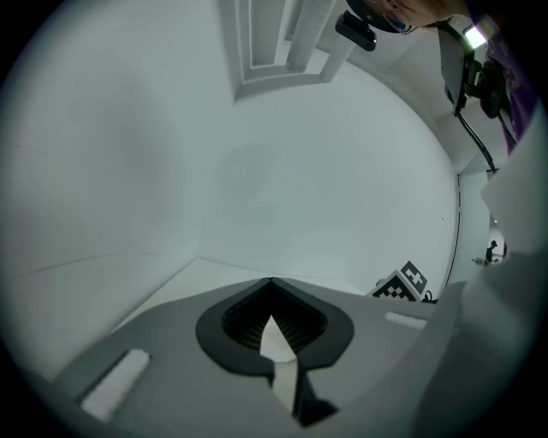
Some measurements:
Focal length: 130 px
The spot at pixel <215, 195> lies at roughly 0.538 metres from the camera.
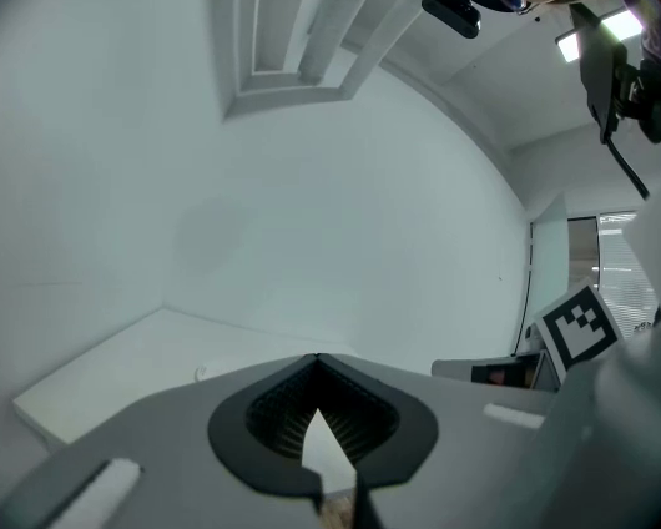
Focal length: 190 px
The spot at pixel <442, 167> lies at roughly 1.079 metres from the camera.
